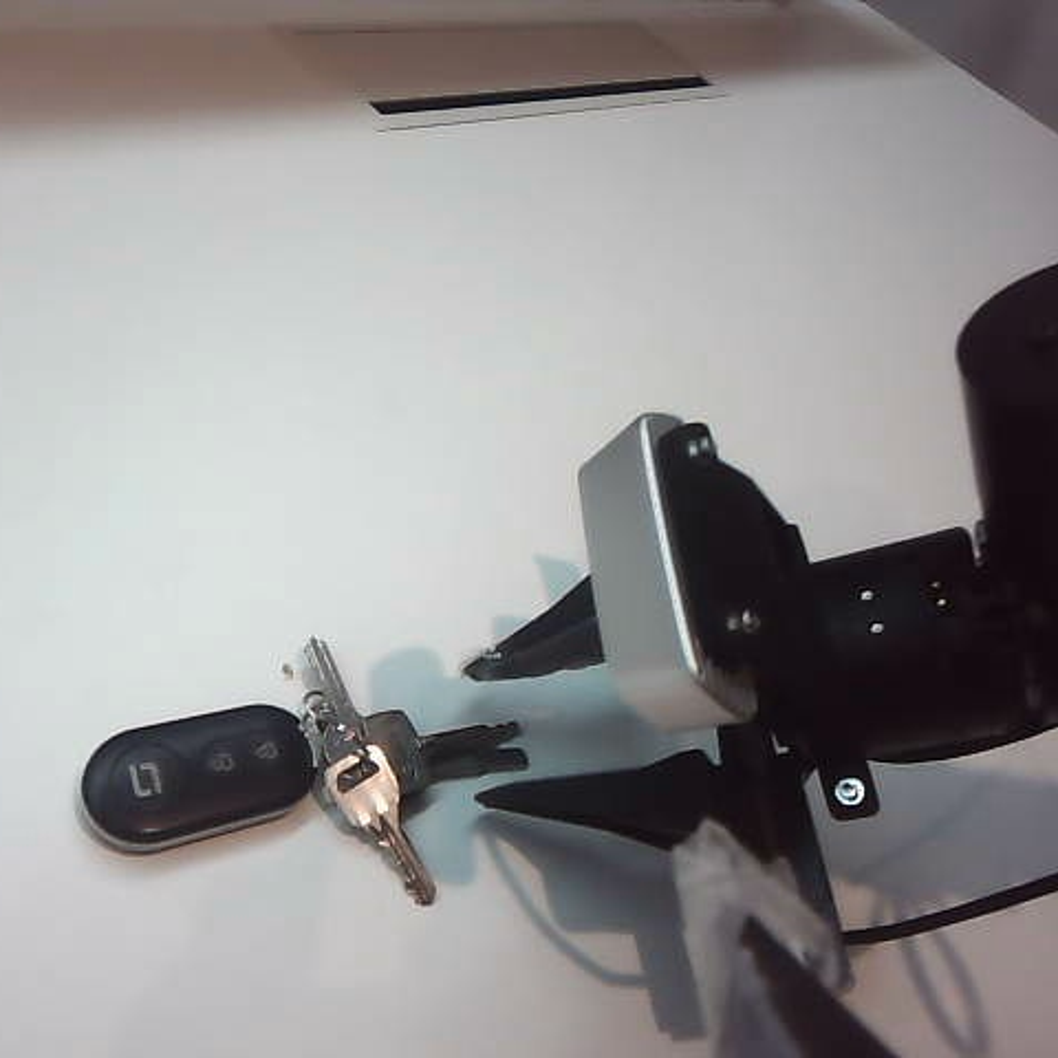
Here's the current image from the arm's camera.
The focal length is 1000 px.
Let me know the length of the black fob at pixel (166, 783). I need it in inches. Leave out the unit.
2.6
Could you tell me the width of the black fob at pixel (166, 783) (inches)? Leave out the unit.
1.3
